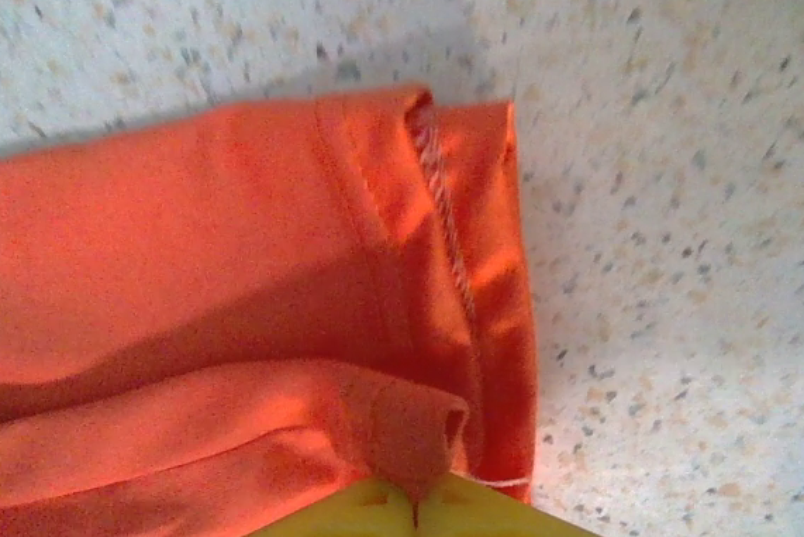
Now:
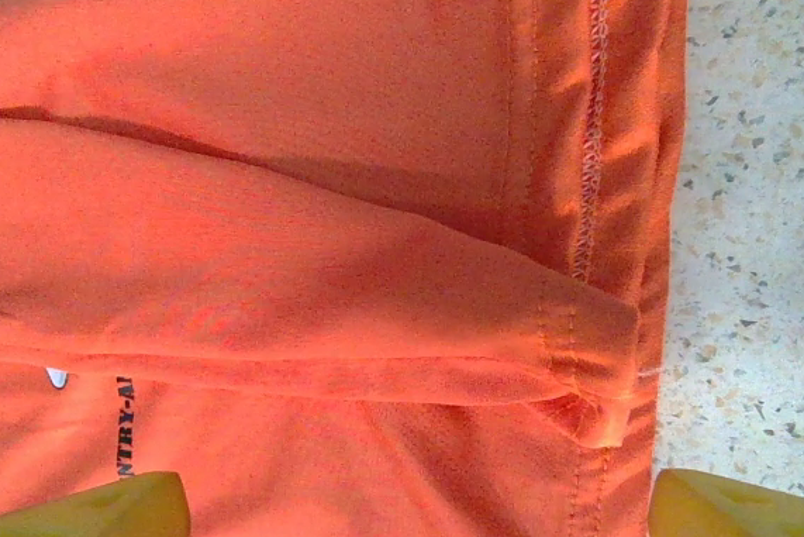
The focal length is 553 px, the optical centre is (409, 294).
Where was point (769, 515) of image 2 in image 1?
on the gripper
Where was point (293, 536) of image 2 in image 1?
out of view
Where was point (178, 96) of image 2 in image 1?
out of view
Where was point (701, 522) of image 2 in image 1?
on the gripper
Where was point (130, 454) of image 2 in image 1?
out of view
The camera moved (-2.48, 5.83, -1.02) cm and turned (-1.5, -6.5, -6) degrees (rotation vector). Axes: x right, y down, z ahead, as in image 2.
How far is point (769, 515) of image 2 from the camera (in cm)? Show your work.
In image 1: it moves with the camera, so can't triangulate
Estimated depth ≈ 7.2 cm
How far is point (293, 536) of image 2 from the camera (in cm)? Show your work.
In image 1: out of view, so can't triangulate
Estimated depth ≈ 16.9 cm
